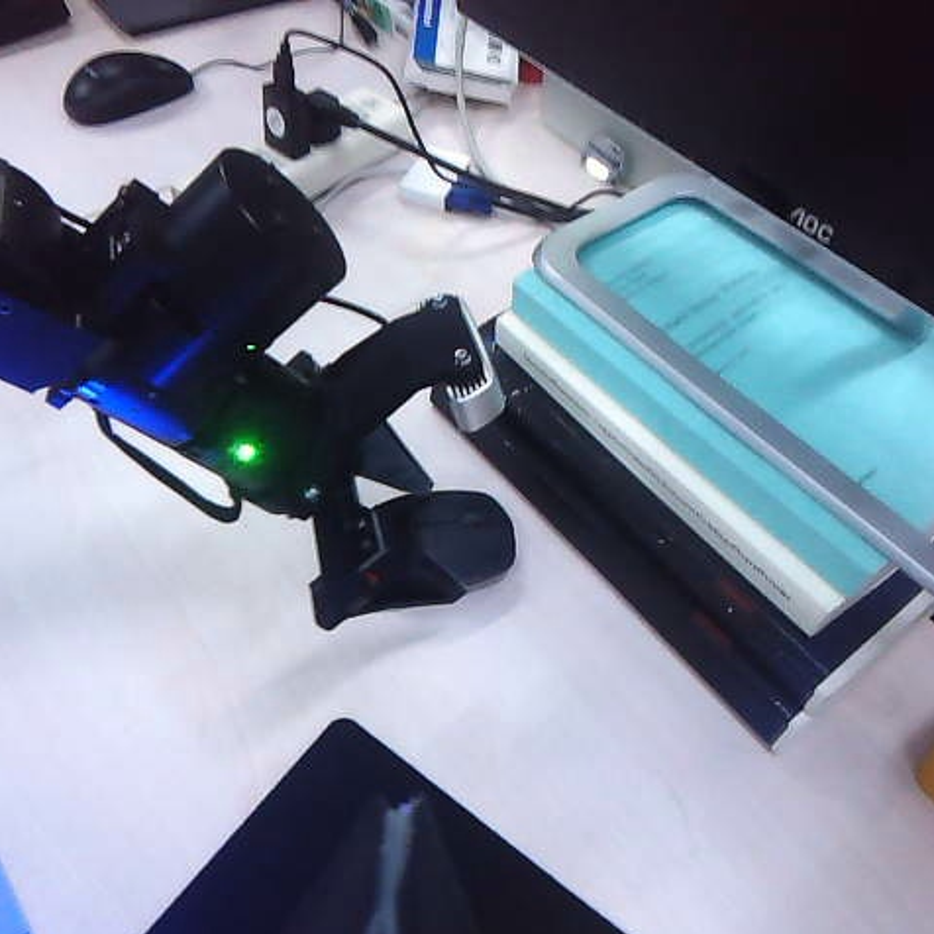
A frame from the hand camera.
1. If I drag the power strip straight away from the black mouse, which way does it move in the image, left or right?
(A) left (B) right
B
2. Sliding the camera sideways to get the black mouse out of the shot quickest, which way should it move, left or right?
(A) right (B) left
A
